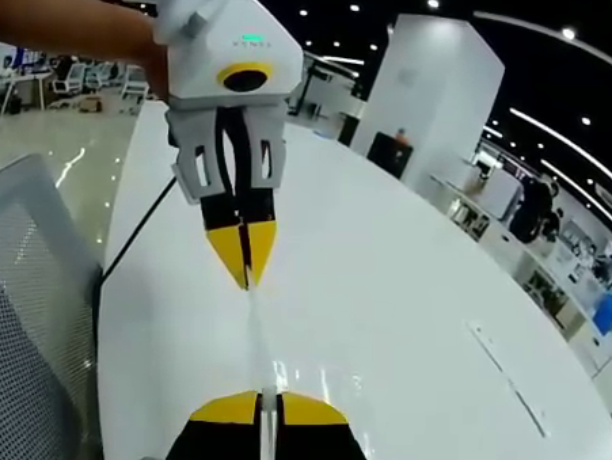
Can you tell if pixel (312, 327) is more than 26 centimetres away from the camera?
yep
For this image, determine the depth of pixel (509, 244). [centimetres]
187.4 centimetres
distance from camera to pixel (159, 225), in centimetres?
39.1 centimetres
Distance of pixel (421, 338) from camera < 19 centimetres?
nope
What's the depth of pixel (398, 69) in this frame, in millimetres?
2727 millimetres
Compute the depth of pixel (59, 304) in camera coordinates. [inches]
7.5 inches
